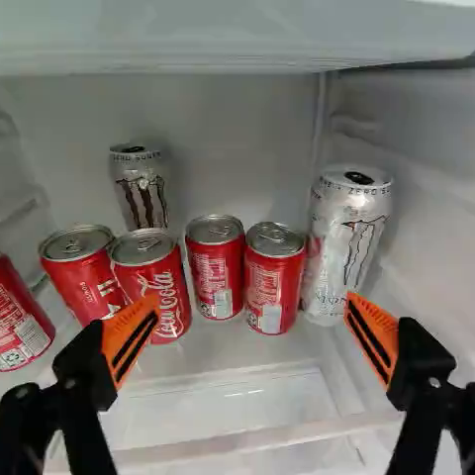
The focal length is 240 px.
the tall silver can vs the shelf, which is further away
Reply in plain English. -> Measured from the camera, the farther of the tall silver can and the shelf is the shelf.
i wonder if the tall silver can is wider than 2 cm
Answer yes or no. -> Yes
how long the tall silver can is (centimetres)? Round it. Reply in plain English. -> The estimate for the length of the tall silver can is 15 cm.
